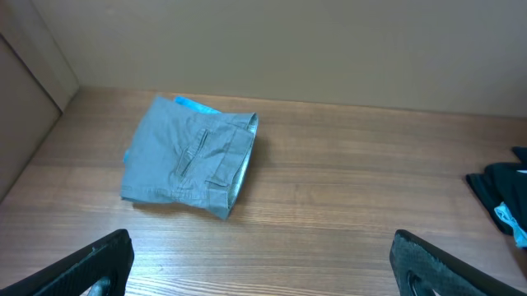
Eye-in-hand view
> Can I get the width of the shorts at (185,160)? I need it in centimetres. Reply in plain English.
Best guess: 24.8 cm.
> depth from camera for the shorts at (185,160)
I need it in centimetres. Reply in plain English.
Its depth is about 56.3 cm.
